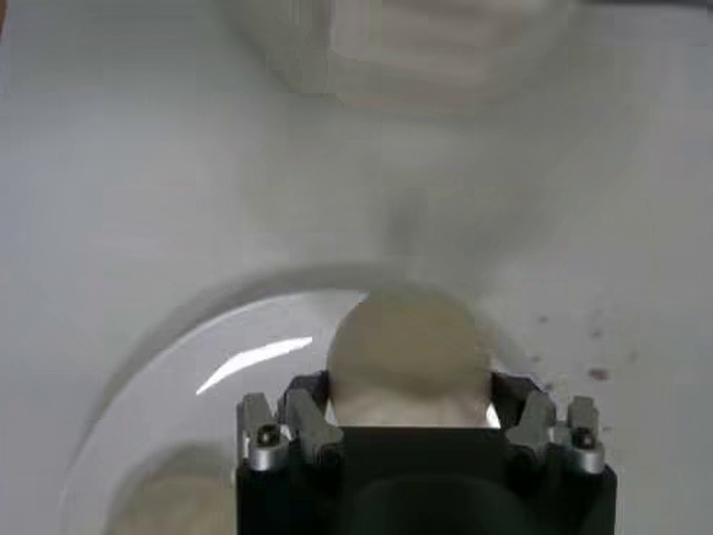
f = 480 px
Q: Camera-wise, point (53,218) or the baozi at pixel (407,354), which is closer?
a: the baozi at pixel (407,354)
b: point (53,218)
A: a
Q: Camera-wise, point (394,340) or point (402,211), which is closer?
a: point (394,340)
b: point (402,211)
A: a
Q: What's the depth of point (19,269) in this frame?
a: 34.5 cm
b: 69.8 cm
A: a
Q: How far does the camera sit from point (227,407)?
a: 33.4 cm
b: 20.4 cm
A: a
